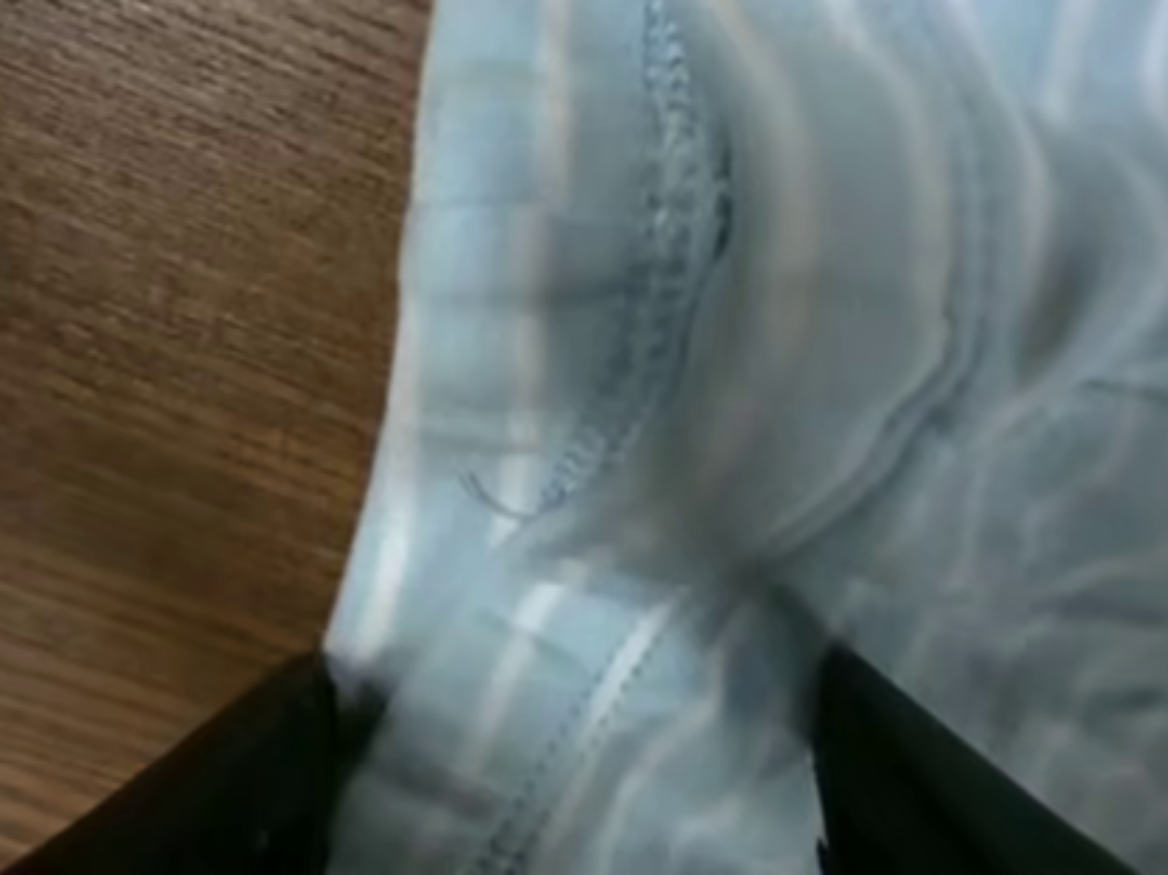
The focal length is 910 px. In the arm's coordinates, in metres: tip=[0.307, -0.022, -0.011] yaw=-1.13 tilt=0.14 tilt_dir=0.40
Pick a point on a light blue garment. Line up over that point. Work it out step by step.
Light blue garment: pixel (935, 263)
Where the gripper would land: (573, 696)
Error right in the image ~ 0.033 m
Error up in the image ~ 0.046 m
Image right, in the arm's axes = (cos(yaw), sin(yaw)) = (cos(-1.13), sin(-1.13)) = (0.427, -0.904)
Image up, in the arm's axes = (-sin(yaw), cos(yaw)) = (0.904, 0.427)
Move = error right * image right + error up * image up = 0.033 * (0.427, -0.904) + 0.046 * (0.904, 0.427) = (0.056, -0.010) m
New position = tip + move = (0.307, -0.022) + (0.056, -0.010) = (0.363, -0.032) m
Length of the move = sqrt(0.056**2 + (-0.010)**2) = 0.057 m
Lined up before moving (within 0.02 m)? 0.057 >= 0.02, so no
